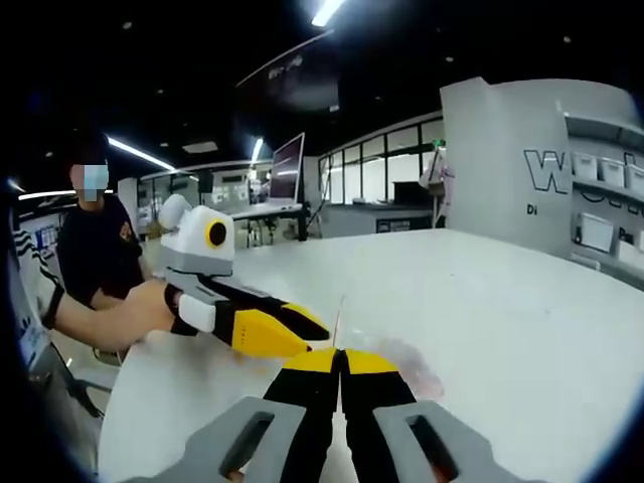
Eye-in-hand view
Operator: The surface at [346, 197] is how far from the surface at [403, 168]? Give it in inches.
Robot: 74.7in
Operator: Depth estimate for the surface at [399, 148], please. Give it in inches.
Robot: 160.5in
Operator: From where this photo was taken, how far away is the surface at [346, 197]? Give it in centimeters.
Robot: 562.3cm
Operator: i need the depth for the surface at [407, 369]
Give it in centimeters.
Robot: 18.6cm
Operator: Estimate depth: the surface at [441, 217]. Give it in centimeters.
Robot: 266.8cm
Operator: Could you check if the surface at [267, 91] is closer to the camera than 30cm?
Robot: no
